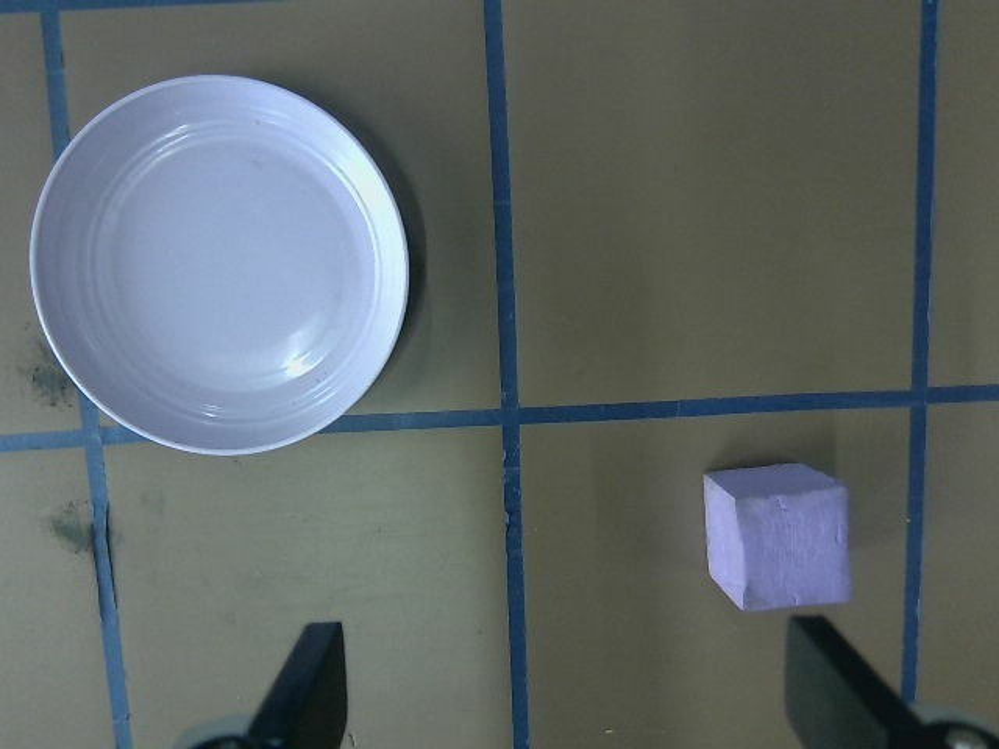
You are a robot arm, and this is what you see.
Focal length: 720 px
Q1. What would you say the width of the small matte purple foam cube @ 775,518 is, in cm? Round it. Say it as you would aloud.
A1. seven centimetres

